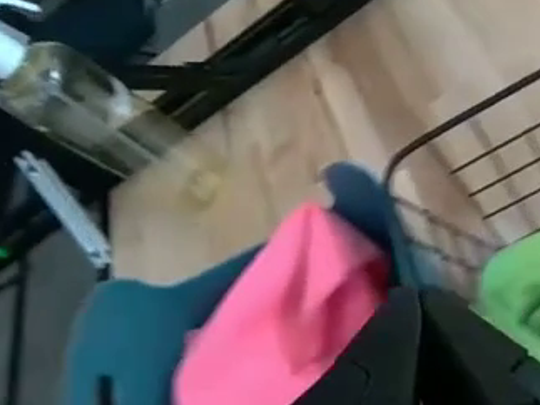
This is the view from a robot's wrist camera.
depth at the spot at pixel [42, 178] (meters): 0.68
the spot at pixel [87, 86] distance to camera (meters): 0.50
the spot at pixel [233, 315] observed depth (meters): 0.40
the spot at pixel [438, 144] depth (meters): 0.45
